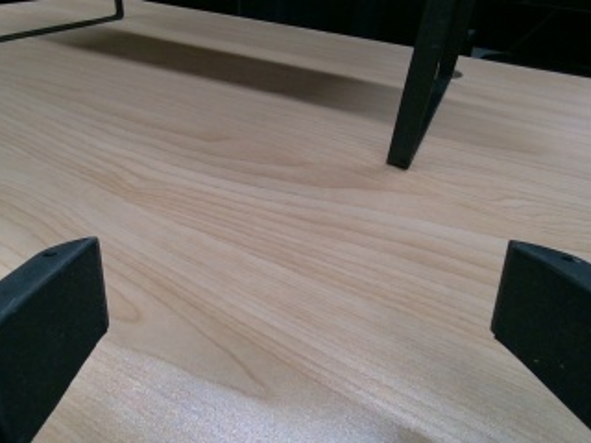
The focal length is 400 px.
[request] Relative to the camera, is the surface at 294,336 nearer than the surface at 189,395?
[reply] No.
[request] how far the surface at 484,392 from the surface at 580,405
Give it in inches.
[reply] About 3.8 in.
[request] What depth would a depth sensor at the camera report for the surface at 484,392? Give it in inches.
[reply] About 6.5 in.
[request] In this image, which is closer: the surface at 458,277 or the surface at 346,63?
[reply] The surface at 458,277.
